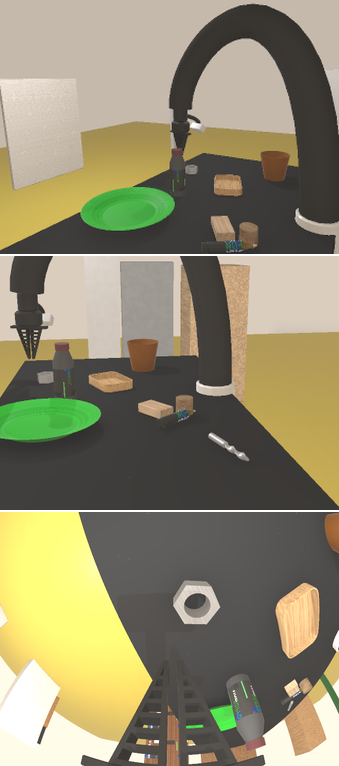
Estimate, in the real 3D scene, the distance from the bottle seen at (246, 711) to the block seen at (292, 688).
210 mm

What's the camera depth reading for the nut seen at (200, 612)?
135 mm

Along the viewing direction, how far away is the cylinder seen at (306, 686)?
227 mm

Distance from the marker seen at (287, 698) to the cylinder seen at (306, 686)?
74 mm

Which one is farther, camera-wise: the tray seen at (298, 619) or the marker seen at (287, 698)?
The marker

Measure the tray seen at (298, 619) to the surface at (286, 676), straight line.
164 mm

How far is the surface at (118, 631) from me, looking through this camera?
951 mm

